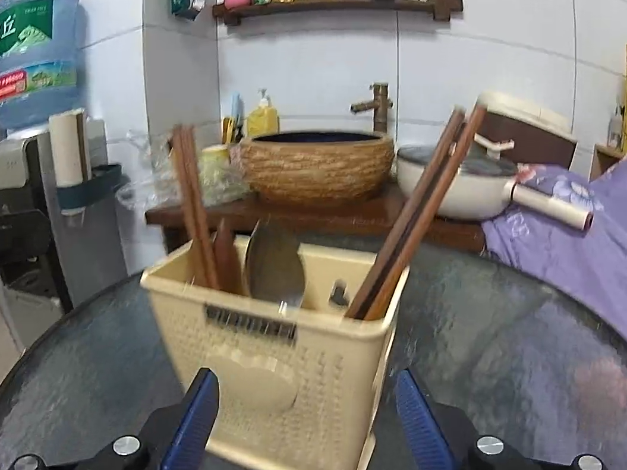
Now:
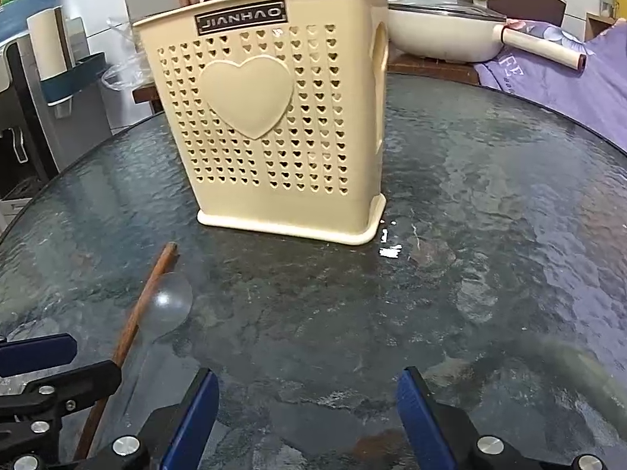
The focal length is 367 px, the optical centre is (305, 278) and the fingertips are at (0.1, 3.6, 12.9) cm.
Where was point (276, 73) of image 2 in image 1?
[281, 384]
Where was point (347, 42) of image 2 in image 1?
[352, 377]
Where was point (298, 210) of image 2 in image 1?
[293, 462]
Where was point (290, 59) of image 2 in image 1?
[297, 368]
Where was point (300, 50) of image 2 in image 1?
[307, 365]
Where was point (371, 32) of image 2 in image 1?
[377, 364]
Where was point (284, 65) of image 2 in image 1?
[290, 375]
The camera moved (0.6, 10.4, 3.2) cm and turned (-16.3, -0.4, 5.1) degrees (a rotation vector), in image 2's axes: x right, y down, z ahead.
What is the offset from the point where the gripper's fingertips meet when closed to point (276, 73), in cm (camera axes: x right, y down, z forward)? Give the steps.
Match in image 1: (281, 384)
Lens distortion: too large to triangulate
Depth ~ 16.6 cm
Right of the camera ~ -1.5 cm
Down from the camera ~ -10.5 cm
Offset = (right, down, depth) - fingertips = (-1.5, -10.5, 16.6) - (0.1, 3.6, 12.9) = (-1.6, -14.1, 3.7) cm
Between the fingers? no
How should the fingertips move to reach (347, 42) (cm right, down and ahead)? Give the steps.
Match in image 1: (352, 377)
Lens distortion: too large to triangulate
Depth ~ 14.4 cm
Right of the camera ~ 2.0 cm
Down from the camera ~ -11.0 cm
Offset = (right, down, depth) - fingertips = (2.0, -11.0, 14.4) - (0.1, 3.6, 12.9) = (1.9, -14.6, 1.5) cm
Between the fingers? no
